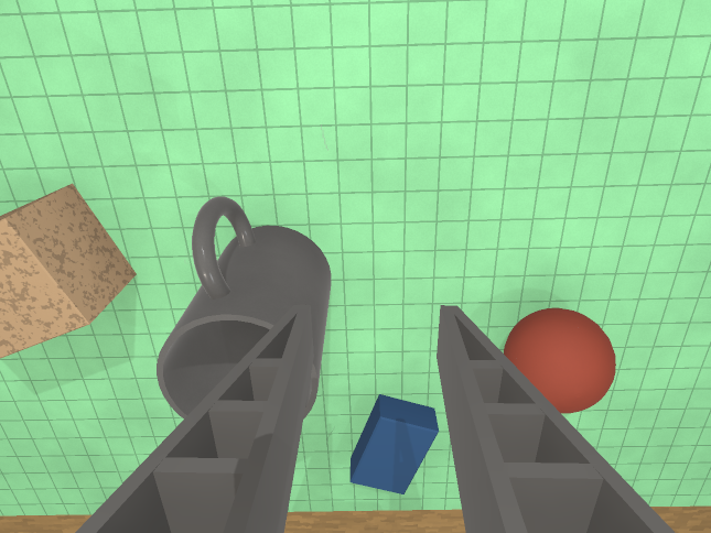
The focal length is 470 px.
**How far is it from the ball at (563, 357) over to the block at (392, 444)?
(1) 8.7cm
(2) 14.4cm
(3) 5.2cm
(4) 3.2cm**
(2) 14.4cm

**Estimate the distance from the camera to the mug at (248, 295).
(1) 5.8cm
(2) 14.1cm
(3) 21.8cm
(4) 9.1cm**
(3) 21.8cm

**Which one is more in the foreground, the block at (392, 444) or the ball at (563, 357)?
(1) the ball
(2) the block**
(1) the ball

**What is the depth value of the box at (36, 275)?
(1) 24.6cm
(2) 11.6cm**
(1) 24.6cm

